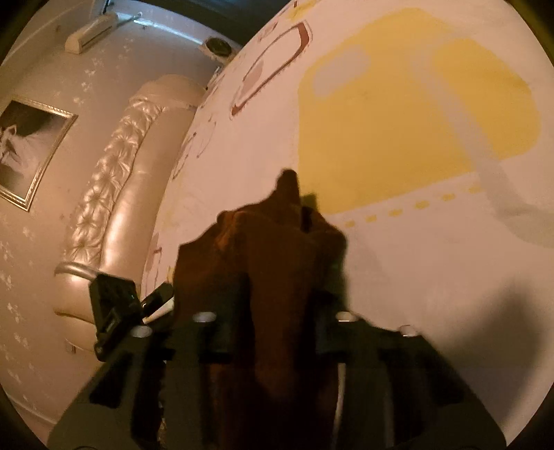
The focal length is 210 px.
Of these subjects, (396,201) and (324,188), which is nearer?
(396,201)

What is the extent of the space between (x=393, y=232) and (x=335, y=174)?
0.196 ft

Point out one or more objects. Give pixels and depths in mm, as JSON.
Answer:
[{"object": "cream sheet", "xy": [415, 277], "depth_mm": 79}, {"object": "padded headboard", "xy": [114, 193], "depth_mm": 969}]

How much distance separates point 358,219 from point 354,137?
2.38 inches

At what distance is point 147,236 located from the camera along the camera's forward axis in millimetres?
978

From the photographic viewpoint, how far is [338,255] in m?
0.117

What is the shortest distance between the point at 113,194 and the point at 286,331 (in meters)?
1.320

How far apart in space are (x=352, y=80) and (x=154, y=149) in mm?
1349

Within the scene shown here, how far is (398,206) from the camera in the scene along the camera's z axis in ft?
0.313

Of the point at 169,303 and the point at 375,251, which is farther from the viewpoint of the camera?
the point at 169,303

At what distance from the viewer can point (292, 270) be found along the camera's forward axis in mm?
97

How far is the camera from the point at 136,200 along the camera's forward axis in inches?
39.65

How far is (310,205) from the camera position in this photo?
5.85 inches

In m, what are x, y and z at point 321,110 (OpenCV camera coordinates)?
(0.040, -0.103, 0.171)

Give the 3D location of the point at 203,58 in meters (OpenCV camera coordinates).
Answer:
(-0.860, -1.938, 1.828)

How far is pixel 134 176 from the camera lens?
1044 millimetres

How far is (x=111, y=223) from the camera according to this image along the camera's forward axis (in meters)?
0.910

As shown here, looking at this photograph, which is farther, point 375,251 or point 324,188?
point 324,188
